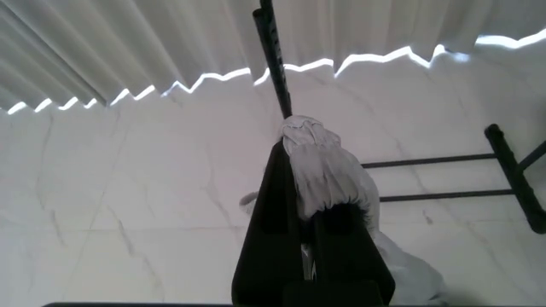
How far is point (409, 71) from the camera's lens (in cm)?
131.9

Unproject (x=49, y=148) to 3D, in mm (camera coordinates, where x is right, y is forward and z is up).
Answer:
(-1256, 1547, 31)

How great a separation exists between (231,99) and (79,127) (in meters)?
0.919

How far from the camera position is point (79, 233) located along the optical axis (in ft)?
3.972

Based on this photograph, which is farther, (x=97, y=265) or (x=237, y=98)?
(x=237, y=98)

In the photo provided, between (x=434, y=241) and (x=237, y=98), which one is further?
(x=237, y=98)

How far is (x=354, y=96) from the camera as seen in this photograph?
1.305 meters

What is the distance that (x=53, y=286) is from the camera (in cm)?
107.1

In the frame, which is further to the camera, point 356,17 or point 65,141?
point 65,141

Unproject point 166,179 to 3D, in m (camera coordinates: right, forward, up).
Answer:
(-0.489, 1.286, -0.117)

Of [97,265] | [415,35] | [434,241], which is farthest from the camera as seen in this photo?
[415,35]

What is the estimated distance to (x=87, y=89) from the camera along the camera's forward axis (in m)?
1.554

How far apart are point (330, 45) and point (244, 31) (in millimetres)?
410

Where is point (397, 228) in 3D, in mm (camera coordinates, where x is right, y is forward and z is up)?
(432, 955, -259)

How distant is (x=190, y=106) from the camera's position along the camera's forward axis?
58.42 inches

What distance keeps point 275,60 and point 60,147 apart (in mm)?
1541

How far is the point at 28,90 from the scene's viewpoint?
1649 millimetres

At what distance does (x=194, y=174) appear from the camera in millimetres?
1269

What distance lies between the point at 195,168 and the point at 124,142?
477mm

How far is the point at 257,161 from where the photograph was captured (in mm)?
1234

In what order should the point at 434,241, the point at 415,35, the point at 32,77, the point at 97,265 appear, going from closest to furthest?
the point at 434,241, the point at 97,265, the point at 415,35, the point at 32,77

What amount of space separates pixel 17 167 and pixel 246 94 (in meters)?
1.338

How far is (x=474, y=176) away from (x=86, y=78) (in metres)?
1.888
